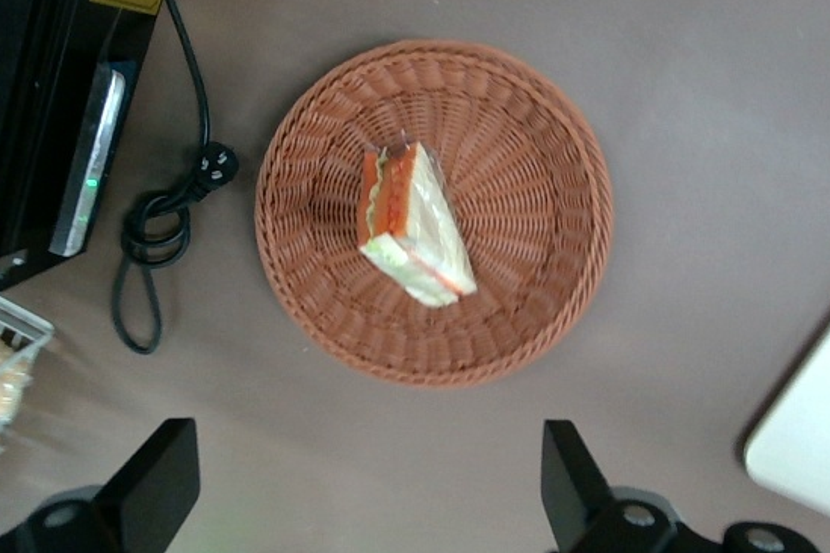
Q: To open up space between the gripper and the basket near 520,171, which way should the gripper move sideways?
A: left
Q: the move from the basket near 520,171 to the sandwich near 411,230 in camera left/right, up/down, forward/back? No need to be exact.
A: left by 9 cm, down by 5 cm and back by 9 cm
